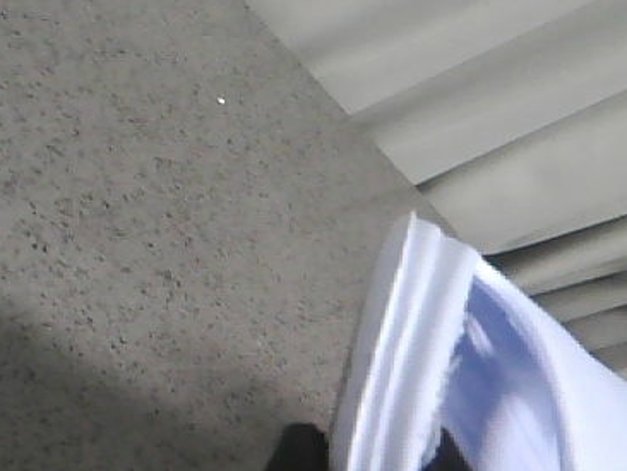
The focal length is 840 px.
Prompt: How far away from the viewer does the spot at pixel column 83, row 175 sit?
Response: The depth is 37.9 cm.

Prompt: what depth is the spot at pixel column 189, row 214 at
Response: That's 44.2 cm.

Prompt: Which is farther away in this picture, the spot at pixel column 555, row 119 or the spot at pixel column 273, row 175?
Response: The spot at pixel column 555, row 119.

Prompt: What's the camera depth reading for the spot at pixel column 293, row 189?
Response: Close to 56.2 cm.

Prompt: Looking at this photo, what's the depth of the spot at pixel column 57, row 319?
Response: Close to 33.5 cm.

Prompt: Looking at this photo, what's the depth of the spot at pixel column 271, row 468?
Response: Roughly 9.8 cm.

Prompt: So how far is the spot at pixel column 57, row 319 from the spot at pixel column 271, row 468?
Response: About 25.5 cm, straight-line.

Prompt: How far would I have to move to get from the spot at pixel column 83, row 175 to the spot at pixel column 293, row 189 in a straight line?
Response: Estimated: 20.3 cm.

